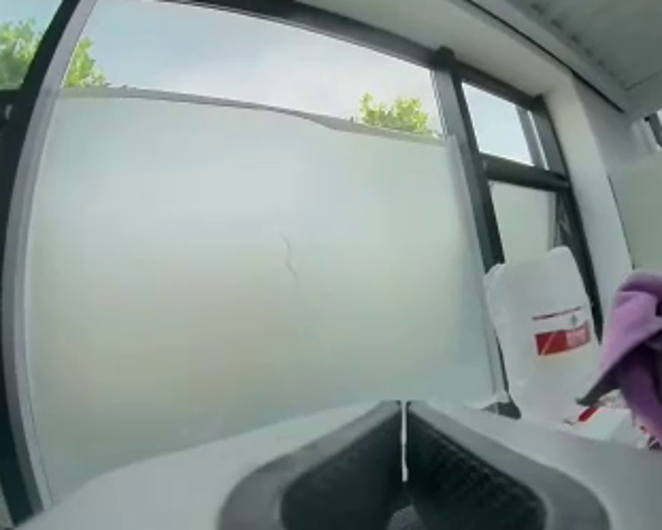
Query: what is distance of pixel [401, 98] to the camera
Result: Roughly 140.7cm from the viewpoint.
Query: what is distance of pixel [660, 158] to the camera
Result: Roughly 112.6cm from the viewpoint.
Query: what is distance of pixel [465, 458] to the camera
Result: Roughly 7.4cm from the viewpoint.
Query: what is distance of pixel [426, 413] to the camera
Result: Roughly 9.8cm from the viewpoint.
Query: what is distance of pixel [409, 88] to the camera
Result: Roughly 144.4cm from the viewpoint.
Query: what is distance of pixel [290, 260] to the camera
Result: Roughly 105.4cm from the viewpoint.
